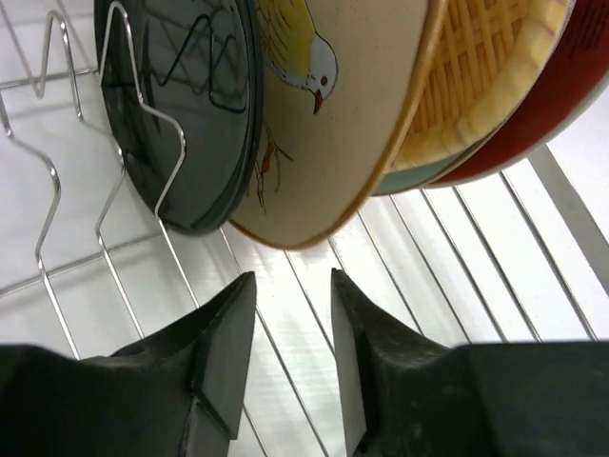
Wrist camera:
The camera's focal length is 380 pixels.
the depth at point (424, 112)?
0.152 metres
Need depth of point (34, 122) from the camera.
0.229 metres
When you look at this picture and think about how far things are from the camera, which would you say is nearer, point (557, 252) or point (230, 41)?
point (230, 41)
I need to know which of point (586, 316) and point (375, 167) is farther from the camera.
point (586, 316)
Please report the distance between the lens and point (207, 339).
0.081 metres
